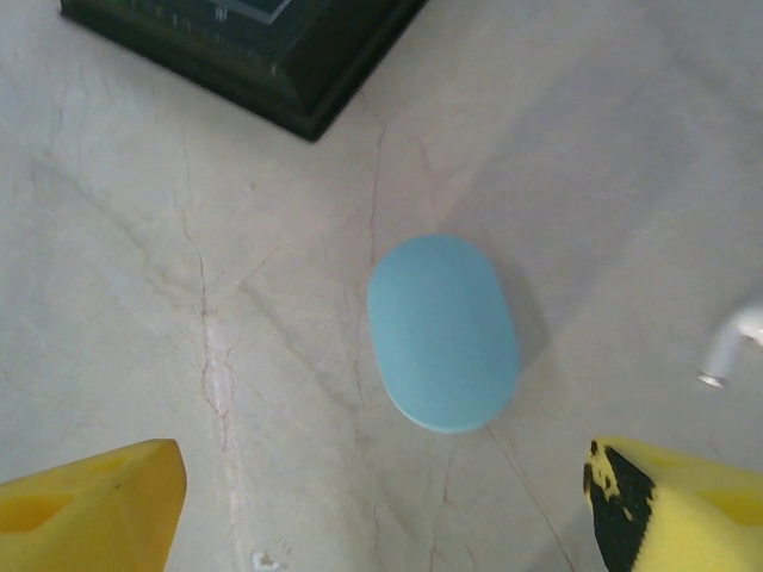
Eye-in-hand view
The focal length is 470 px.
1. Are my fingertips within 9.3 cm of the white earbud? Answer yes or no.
no
